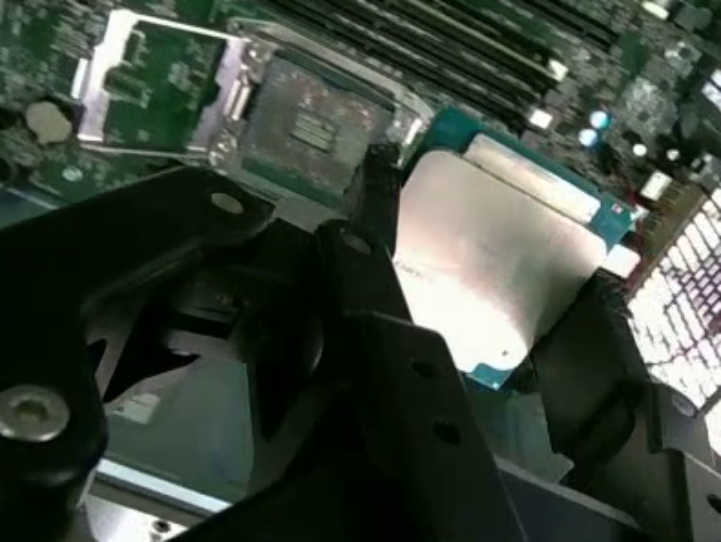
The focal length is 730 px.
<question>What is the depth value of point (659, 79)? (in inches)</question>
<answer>12 in.</answer>
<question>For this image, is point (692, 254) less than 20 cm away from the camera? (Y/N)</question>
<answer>N.</answer>
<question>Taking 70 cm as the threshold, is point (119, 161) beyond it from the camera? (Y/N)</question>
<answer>N.</answer>
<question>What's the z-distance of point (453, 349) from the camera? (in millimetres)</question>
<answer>155 mm.</answer>
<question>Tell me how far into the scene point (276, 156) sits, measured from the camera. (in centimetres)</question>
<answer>35 cm.</answer>
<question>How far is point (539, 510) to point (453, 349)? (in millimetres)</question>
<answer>76 mm.</answer>
